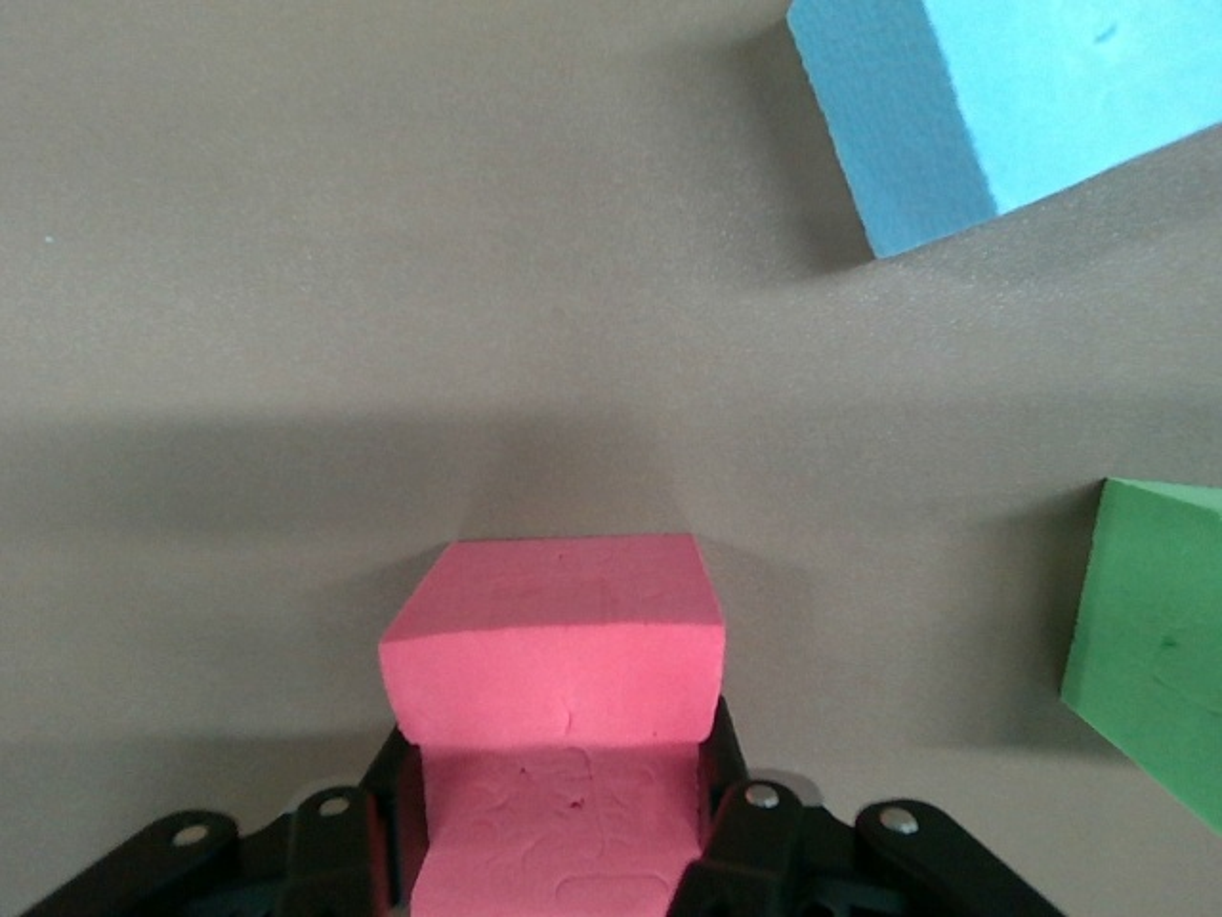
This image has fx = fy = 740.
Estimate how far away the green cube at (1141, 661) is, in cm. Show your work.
True size ≈ 6.3 cm
Edges: (1141, 482), (1141, 767)
Size in pixels = 767 − 482 = 285 px
Depth = focal length × true size / size in pixels = 740 × 6.3 / 285 = 16.4 cm
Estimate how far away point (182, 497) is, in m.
0.189
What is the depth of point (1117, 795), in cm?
19.5
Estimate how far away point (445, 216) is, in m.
0.176
